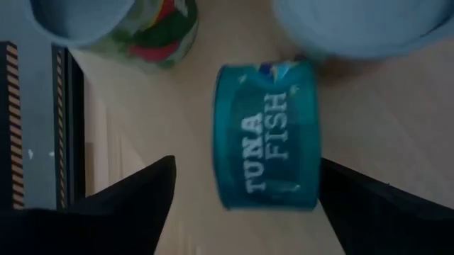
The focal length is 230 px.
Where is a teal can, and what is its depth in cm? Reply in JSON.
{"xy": [267, 154], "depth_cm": 7.3}
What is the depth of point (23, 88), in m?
1.423
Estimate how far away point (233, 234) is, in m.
0.141
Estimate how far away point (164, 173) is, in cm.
8.8
